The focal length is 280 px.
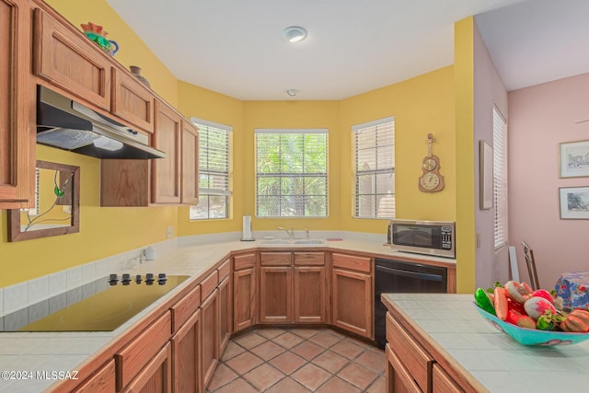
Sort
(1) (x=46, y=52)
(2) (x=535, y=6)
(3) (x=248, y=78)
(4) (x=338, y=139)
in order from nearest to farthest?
1. (1) (x=46, y=52)
2. (2) (x=535, y=6)
3. (3) (x=248, y=78)
4. (4) (x=338, y=139)

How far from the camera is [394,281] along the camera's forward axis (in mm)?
2545

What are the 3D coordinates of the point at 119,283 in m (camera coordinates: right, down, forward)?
(-1.09, 0.54, 1.73)

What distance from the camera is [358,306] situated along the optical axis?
2.82 metres

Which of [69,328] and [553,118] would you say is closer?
[69,328]

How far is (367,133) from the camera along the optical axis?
3.50 m

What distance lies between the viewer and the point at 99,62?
138 centimetres

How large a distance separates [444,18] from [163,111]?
2216 mm

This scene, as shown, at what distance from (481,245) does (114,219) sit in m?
2.81

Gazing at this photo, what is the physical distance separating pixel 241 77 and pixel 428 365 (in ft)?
9.85

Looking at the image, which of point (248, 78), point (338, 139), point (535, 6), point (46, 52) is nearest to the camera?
point (46, 52)

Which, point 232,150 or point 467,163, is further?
point 232,150

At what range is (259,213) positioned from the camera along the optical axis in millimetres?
3707

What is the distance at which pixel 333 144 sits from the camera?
3723 millimetres

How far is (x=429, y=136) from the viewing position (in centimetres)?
288

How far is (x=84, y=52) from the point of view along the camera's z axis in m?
1.27

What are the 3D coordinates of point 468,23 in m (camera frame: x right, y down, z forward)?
(1.30, -1.29, 2.08)

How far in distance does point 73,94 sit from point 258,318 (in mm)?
2586

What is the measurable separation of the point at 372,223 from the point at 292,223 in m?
1.02

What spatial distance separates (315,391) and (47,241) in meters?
2.01

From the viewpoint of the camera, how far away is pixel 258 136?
12.2 ft

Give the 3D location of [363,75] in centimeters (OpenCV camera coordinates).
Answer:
(75, -131, 302)

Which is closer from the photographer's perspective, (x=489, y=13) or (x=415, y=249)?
(x=489, y=13)
